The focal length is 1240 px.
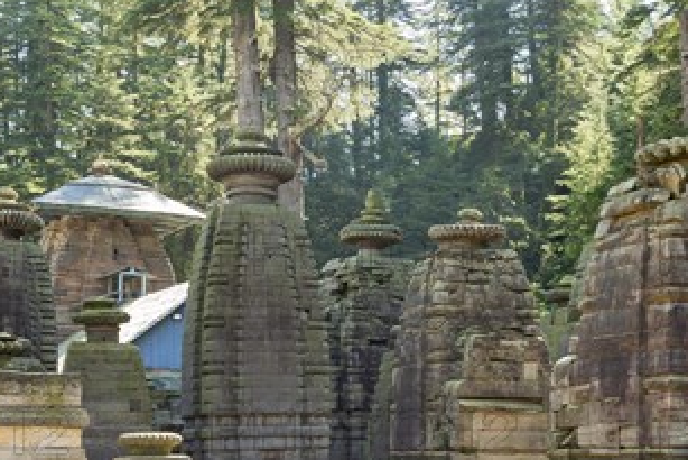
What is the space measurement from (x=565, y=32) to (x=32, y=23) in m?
20.9

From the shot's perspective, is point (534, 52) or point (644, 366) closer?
point (644, 366)

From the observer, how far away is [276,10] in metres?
30.8

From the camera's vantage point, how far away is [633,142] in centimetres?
3492

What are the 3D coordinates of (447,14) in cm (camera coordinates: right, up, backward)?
(461, 955, -5590)

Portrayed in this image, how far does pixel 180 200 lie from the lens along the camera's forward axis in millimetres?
49437

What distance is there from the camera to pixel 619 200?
1107cm

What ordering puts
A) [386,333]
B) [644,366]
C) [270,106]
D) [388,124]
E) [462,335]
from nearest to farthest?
[644,366]
[462,335]
[386,333]
[270,106]
[388,124]

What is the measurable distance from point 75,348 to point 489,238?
21.3 feet

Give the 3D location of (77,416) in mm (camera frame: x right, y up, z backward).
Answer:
(-2318, -1623, -10931)

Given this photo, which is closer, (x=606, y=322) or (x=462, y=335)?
(x=606, y=322)

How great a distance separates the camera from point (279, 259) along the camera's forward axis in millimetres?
18782

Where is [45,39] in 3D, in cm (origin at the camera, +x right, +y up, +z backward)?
(-1124, 717, -4862)

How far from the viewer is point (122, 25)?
31.6 metres

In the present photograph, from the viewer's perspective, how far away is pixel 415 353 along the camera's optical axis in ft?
51.9

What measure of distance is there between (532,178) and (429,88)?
33.4ft

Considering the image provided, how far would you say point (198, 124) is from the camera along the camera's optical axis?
48.4 meters

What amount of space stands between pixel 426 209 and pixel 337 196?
5.12 metres

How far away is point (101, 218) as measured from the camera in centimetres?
4308

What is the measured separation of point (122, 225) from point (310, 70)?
520 inches

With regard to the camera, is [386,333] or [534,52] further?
[534,52]

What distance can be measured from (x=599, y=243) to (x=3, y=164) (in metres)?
36.8

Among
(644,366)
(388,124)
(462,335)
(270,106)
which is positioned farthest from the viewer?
(388,124)
